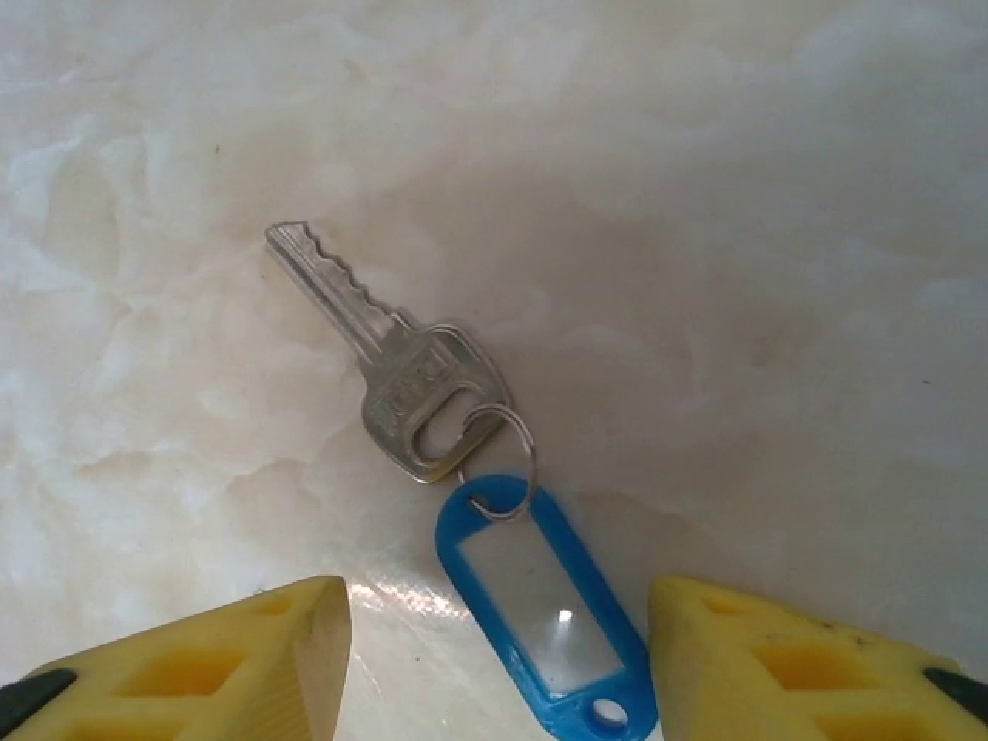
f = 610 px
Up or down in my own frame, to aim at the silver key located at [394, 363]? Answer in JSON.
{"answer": "up"}
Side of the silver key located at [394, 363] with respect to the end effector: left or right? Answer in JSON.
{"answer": "left"}
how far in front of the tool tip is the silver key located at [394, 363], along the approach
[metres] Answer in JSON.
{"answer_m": 0.024}
